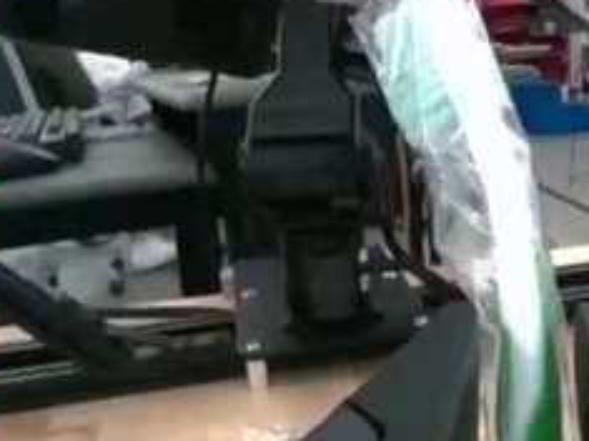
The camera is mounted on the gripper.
### Where along the depth axis is the surface at 186,326, counting from the camera? (Unit: mm) No need to be exact.
586

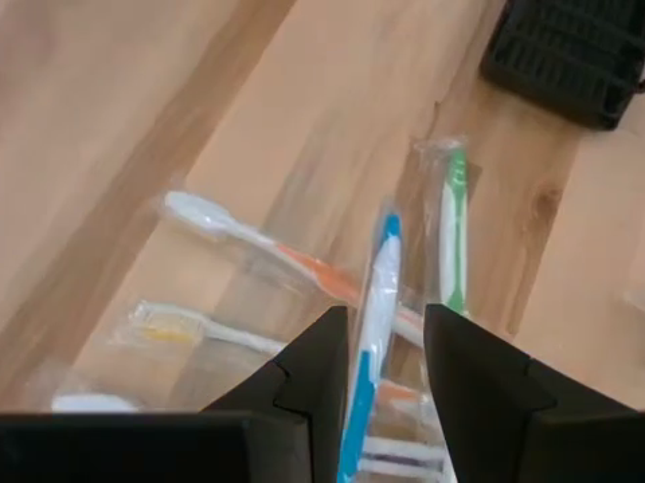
### Where along the depth axis is the blue toothbrush located at 370,315, counting from the camera? (Unit: mm) No need to be exact.
196

